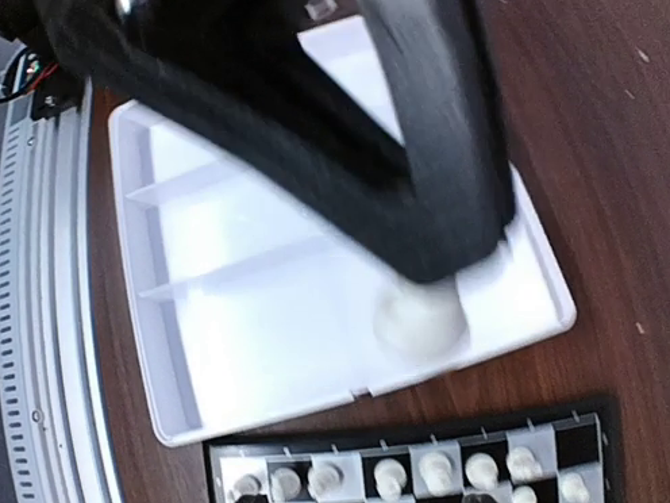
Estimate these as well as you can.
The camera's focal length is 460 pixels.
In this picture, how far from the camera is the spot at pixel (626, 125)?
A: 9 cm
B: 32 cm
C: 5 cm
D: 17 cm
B
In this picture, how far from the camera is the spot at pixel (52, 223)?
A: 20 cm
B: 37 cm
B
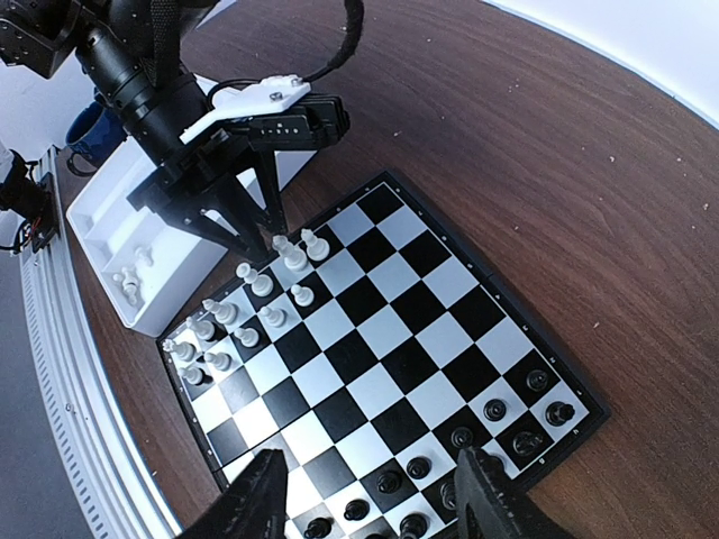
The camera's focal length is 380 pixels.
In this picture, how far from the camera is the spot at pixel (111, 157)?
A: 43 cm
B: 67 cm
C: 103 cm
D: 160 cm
A
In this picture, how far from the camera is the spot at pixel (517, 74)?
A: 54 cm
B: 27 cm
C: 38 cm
C
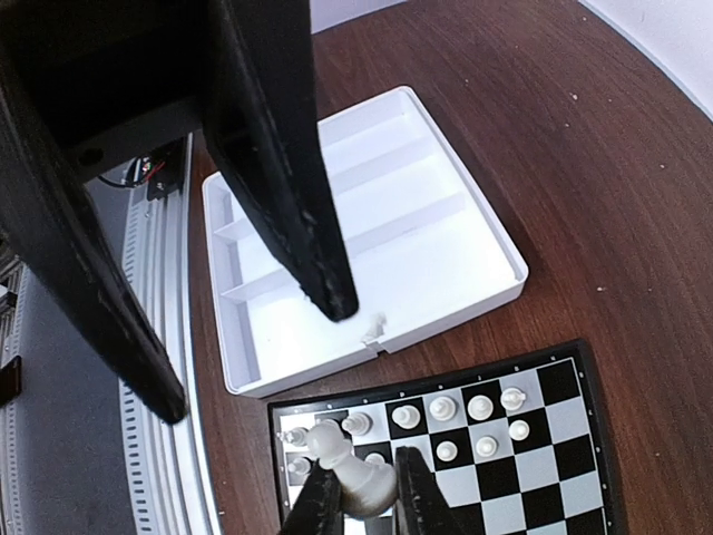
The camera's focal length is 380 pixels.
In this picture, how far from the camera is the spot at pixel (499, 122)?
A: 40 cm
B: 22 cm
A
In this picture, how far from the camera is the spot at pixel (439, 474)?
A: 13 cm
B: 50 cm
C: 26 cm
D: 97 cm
C
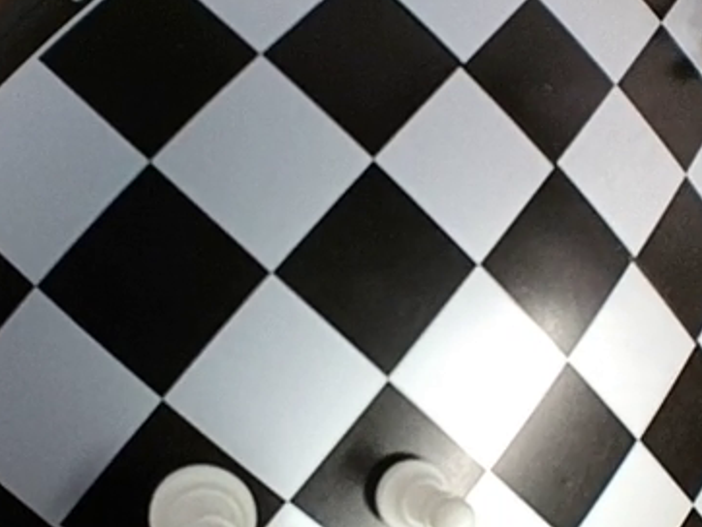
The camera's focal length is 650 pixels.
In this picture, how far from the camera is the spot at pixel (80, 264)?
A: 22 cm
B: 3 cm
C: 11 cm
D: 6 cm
C
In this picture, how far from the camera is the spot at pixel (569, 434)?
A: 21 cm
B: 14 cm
B
